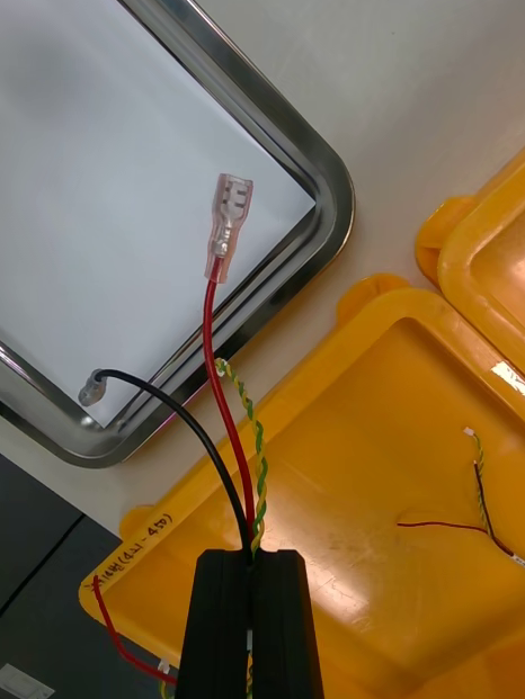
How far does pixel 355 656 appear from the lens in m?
0.399

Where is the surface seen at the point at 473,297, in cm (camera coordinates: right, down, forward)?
(9.8, -2.4, 20.8)

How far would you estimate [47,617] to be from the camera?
51.56 inches

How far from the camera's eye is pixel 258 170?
9.86 inches

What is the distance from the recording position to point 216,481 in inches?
9.96

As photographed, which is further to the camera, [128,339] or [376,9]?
[128,339]

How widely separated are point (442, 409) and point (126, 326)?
217mm

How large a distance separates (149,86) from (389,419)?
251 mm

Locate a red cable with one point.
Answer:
[208,349]

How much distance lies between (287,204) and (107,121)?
0.364ft

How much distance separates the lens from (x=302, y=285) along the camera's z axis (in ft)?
0.804

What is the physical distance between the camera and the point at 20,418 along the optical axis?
291 mm

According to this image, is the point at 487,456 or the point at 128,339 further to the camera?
the point at 487,456

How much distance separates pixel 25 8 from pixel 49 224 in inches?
4.31

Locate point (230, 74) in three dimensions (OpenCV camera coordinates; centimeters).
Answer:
(-1.6, -13.3, 21.2)

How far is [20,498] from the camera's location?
999 millimetres

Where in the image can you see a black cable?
[177,405]

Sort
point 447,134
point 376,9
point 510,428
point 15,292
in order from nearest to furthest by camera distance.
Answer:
1. point 376,9
2. point 447,134
3. point 15,292
4. point 510,428

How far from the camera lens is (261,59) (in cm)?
23.3
